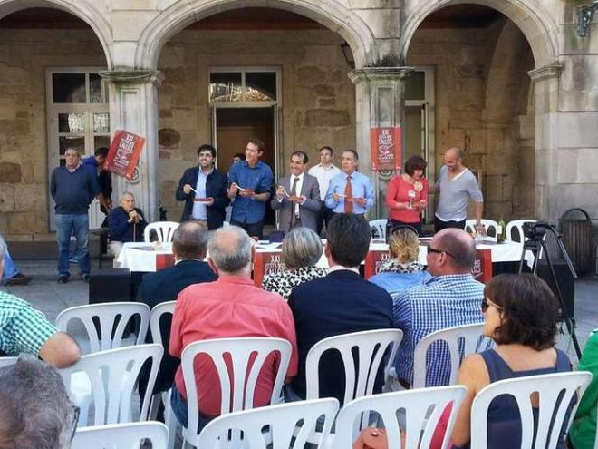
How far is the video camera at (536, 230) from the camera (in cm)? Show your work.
Edge pixels: (522, 227), (553, 227)
Physical span ≈ 21.8 cm
Span in the image = 553 - 522 = 31 px
Focal length ≈ 850 px
Distance from the camera = focal length × physical span / span in the image = 850 × 21.8 / 31 = 597.7 cm
